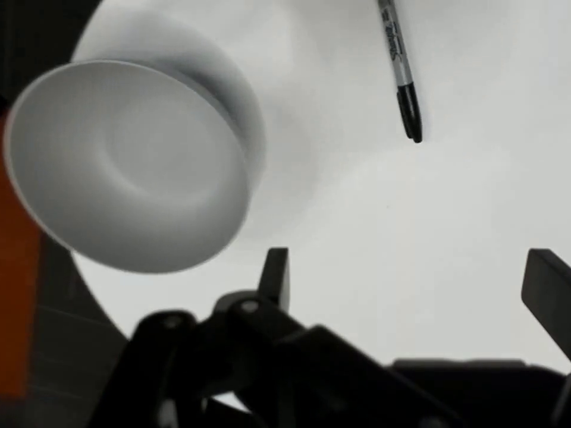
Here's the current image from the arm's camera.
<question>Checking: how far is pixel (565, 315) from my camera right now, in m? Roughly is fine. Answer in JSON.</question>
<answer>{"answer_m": 0.13}</answer>
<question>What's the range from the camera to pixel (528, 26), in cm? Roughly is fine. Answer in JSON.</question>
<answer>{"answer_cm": 30}</answer>
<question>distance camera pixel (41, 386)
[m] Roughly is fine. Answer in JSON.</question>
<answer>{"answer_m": 1.72}</answer>
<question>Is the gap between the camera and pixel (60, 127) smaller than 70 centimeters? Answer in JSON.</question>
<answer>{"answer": true}</answer>
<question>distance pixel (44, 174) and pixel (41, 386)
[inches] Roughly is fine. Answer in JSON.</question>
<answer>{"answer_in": 67}</answer>
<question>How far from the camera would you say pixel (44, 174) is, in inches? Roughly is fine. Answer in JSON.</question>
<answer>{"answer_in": 14}</answer>
